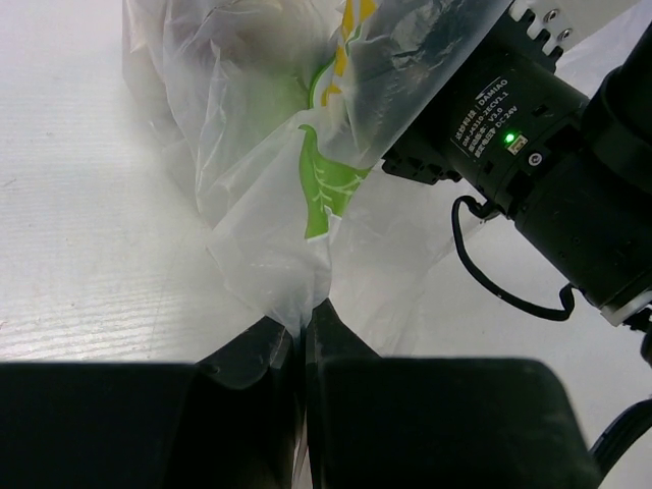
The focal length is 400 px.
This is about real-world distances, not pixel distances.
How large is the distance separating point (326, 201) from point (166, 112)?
19.8 cm

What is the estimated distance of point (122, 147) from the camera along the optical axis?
267 millimetres

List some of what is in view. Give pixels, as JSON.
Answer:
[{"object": "bag", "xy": [265, 174]}, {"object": "looping cable", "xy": [479, 275]}]

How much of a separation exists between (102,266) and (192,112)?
0.107 metres

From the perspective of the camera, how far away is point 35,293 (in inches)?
8.71

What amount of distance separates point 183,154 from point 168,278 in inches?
3.43

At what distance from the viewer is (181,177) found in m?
0.273

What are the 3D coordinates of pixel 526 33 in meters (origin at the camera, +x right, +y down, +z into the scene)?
(0.093, -0.099, 0.180)

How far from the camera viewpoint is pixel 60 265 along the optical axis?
23.1cm

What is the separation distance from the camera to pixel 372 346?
0.973 ft

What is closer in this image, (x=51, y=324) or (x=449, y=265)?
(x=51, y=324)

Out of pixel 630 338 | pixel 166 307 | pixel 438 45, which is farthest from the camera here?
pixel 630 338

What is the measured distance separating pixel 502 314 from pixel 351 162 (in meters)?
0.286

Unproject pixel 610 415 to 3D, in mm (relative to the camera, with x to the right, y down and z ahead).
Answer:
(279, 159, 380)

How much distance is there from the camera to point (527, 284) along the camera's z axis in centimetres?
38.7

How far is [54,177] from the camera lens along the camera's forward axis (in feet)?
0.800

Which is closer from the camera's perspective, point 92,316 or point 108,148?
point 92,316

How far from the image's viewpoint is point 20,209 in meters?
0.231
